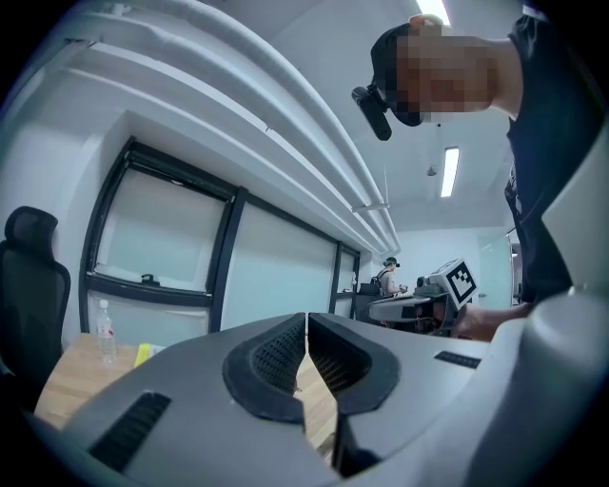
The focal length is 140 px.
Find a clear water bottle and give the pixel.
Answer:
[105,334]

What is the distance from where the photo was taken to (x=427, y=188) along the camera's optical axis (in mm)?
2656

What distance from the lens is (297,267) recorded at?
1697 mm

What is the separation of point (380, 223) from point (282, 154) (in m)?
1.878

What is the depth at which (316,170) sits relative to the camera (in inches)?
46.98

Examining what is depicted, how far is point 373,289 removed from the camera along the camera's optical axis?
2.112 meters

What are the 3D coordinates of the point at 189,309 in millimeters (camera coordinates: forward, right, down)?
(812, -828, 480)

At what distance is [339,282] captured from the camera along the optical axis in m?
2.502

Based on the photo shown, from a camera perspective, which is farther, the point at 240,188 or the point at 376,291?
the point at 376,291

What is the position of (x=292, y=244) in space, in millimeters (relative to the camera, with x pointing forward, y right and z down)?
(1655, -148, 24)

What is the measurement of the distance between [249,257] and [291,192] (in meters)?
0.685

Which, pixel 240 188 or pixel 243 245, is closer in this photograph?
pixel 240 188

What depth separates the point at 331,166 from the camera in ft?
3.532

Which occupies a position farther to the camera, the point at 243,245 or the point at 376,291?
the point at 376,291

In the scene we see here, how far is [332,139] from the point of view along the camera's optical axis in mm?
797

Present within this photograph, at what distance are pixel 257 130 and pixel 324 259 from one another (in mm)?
1806

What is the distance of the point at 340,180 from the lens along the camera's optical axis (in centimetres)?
123.1

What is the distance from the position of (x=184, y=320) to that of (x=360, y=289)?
222.4 centimetres
